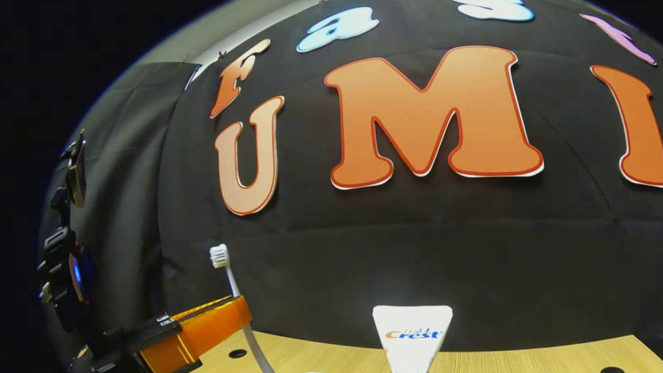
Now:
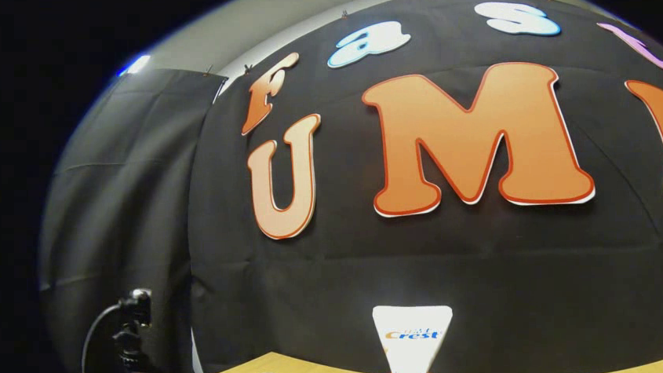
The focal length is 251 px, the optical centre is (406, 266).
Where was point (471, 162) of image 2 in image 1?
[423, 137]
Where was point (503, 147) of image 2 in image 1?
[454, 123]
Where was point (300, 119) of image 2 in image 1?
[265, 101]
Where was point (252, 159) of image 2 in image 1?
[219, 141]
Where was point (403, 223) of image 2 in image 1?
[358, 195]
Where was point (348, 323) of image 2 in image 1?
[313, 296]
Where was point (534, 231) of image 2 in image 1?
[482, 202]
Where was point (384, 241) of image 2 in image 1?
[341, 213]
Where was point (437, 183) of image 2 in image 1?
[390, 157]
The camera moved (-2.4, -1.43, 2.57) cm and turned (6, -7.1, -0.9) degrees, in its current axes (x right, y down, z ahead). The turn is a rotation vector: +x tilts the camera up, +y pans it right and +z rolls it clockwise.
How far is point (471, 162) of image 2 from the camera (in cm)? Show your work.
Match in image 1: (423, 137)
Lens distortion: too large to triangulate
Estimated depth ~ 34.5 cm
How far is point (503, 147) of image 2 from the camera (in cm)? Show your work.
Match in image 1: (454, 123)
Lens distortion: too large to triangulate
Estimated depth ~ 31.9 cm
